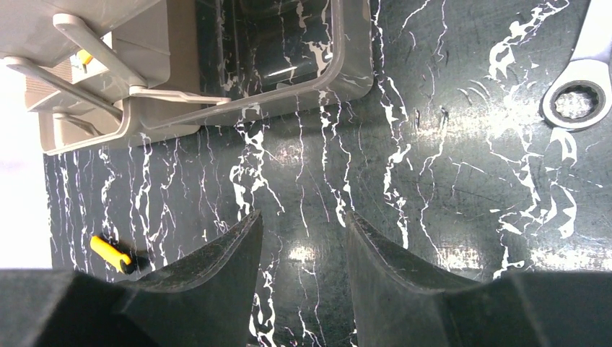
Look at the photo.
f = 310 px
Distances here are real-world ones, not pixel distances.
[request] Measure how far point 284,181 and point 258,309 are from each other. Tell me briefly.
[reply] Straight line: 15.7 cm.
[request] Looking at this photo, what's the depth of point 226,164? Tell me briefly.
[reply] Estimated at 38.8 cm.
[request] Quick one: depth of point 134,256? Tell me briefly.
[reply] Its depth is about 50.2 cm.
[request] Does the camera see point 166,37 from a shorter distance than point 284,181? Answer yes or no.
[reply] yes
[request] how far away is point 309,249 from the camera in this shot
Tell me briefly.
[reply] 32.7 cm or so.
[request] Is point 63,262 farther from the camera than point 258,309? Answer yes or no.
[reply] yes
